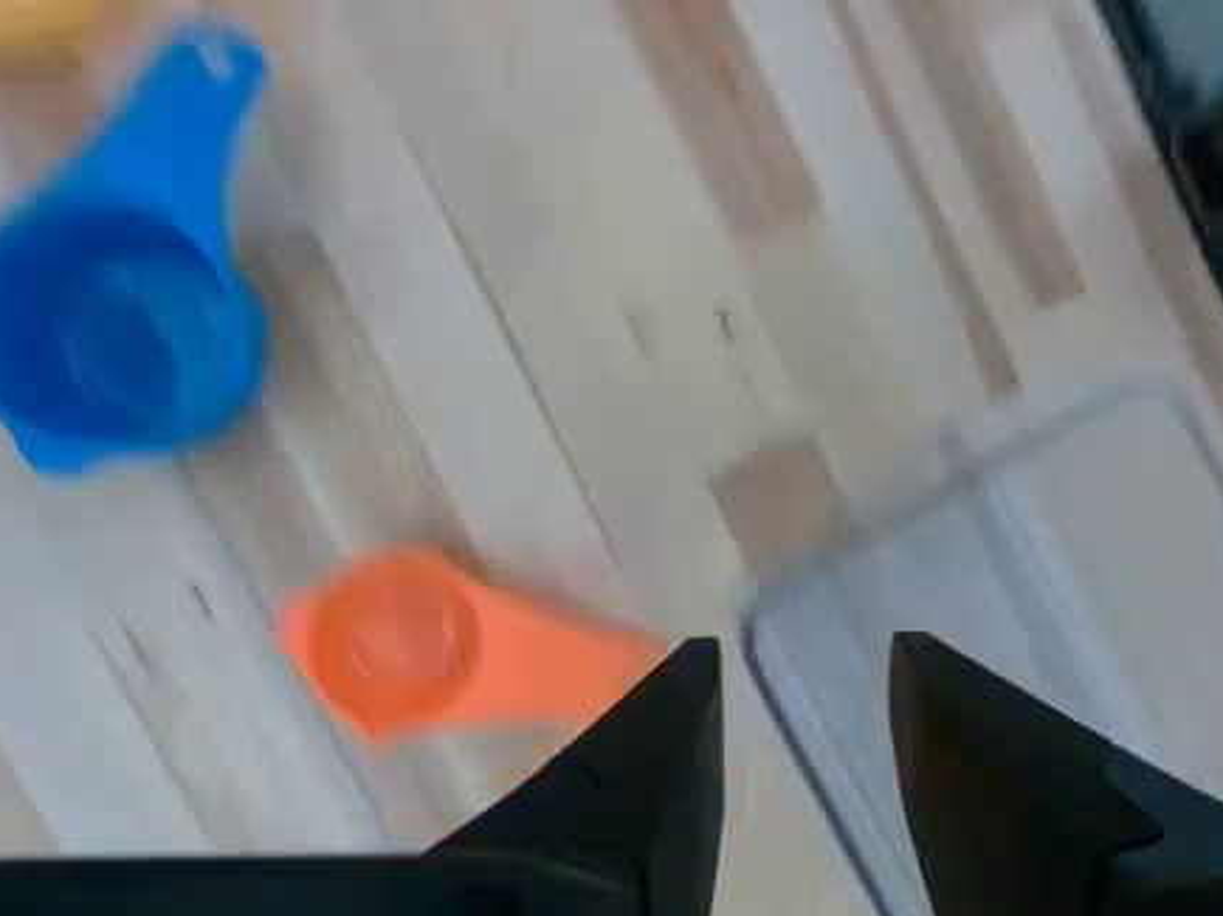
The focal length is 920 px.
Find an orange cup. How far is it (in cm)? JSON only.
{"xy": [426, 649], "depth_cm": 32.0}
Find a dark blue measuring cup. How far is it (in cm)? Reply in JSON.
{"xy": [108, 328], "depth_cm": 31.0}
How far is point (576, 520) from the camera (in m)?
0.342
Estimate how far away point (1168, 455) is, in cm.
37.9
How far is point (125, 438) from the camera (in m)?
0.281
